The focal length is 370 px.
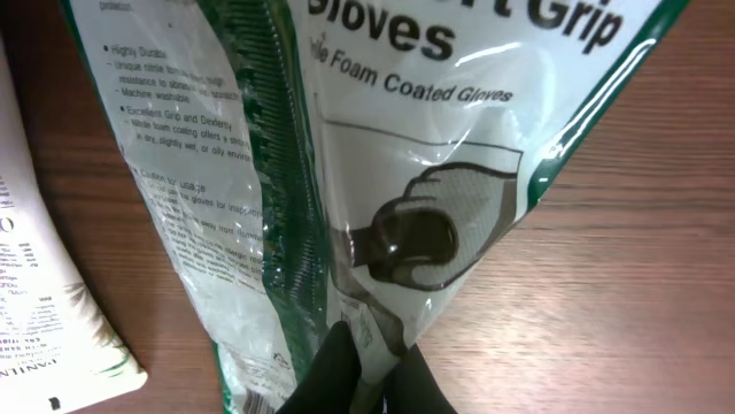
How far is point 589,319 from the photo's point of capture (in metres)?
0.195

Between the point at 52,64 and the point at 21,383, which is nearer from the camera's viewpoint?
the point at 52,64

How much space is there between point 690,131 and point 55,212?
29.2cm

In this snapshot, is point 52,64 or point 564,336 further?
point 564,336

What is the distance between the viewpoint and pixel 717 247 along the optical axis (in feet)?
0.606

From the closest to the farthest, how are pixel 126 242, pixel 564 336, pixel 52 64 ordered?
pixel 52 64 → pixel 126 242 → pixel 564 336

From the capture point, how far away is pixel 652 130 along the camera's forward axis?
16.7 centimetres

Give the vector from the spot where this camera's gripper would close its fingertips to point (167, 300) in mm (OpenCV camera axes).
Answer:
(-98, 12, 89)

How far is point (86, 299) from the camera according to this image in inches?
7.07

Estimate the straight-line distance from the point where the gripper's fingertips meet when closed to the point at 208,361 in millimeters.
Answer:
138

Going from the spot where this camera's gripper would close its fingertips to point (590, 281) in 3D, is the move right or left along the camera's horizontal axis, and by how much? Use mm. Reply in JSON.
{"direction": "right", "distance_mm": 116}

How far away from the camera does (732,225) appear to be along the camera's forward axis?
7.16 inches

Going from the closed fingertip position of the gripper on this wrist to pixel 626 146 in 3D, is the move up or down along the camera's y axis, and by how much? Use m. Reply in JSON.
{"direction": "up", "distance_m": 0.062}

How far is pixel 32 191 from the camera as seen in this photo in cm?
16.3

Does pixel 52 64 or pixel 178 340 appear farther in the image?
pixel 178 340

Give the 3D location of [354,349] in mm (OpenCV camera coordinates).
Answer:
(-2, 29, 76)

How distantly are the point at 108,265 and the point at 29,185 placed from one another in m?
0.047

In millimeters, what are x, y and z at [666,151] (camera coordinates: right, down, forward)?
(140, -25, 170)

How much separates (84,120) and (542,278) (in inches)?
8.82

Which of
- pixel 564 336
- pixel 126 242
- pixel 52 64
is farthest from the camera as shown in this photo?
pixel 564 336

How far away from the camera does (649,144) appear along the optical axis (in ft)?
0.554

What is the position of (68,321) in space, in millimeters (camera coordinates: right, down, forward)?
(-144, 56, 179)

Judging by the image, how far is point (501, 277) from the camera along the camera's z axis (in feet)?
0.611

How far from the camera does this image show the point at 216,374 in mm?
198

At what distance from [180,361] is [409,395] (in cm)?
17.7

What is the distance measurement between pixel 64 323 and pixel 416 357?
19.1 cm

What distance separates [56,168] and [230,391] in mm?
136
